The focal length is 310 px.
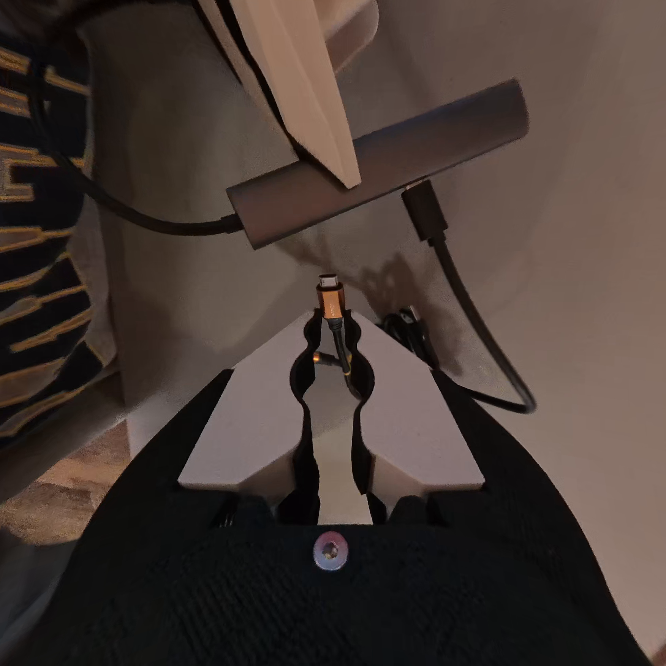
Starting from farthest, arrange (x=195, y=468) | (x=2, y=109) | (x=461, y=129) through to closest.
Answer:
(x=2, y=109) > (x=461, y=129) > (x=195, y=468)

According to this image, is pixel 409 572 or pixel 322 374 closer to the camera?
pixel 409 572

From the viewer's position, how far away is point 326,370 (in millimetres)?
256

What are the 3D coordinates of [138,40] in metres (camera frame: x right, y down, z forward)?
(-0.122, -0.182, 0.196)

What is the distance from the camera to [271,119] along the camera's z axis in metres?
0.122

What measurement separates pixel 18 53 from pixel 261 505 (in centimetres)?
22.6

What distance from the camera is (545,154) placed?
0.190m

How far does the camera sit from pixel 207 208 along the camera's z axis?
224 mm

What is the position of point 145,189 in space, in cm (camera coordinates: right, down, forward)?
(-13.7, -10.3, 22.5)

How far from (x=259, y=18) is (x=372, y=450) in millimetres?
115

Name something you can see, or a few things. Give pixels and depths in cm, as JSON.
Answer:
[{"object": "hub", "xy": [423, 148], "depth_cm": 11.6}, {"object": "orange usb-c plug", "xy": [329, 300], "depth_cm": 14.5}, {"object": "dark patterned fabric", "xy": [20, 250], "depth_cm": 16.1}, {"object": "black usb-c plug", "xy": [425, 211], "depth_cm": 12.2}]

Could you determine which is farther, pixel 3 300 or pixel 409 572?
pixel 3 300

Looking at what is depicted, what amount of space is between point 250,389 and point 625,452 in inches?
12.51

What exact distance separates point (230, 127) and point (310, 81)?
0.145 meters

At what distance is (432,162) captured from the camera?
11.7 centimetres

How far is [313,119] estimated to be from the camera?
0.097m

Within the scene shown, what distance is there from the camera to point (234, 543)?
50 mm

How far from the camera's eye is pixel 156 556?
5.2 cm
